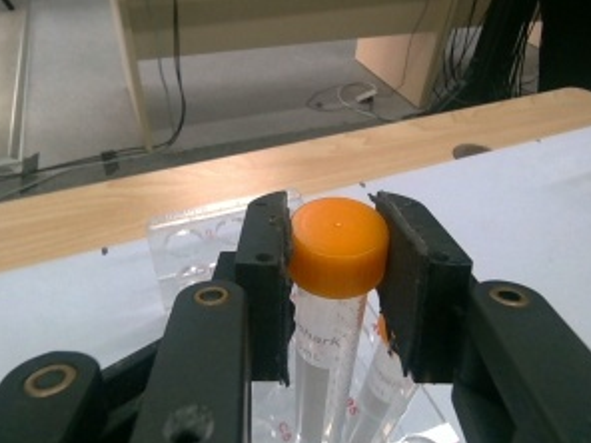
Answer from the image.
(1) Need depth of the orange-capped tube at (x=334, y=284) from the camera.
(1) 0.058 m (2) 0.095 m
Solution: (2) 0.095 m
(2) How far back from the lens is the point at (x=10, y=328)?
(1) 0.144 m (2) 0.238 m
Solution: (2) 0.238 m
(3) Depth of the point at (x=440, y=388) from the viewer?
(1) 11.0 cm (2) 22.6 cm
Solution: (2) 22.6 cm
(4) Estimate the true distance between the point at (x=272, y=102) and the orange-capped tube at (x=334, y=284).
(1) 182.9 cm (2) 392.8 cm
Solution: (1) 182.9 cm
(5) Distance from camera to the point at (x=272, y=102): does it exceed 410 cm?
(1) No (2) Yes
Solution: (1) No
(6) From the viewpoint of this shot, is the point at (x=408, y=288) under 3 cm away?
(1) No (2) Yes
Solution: (1) No
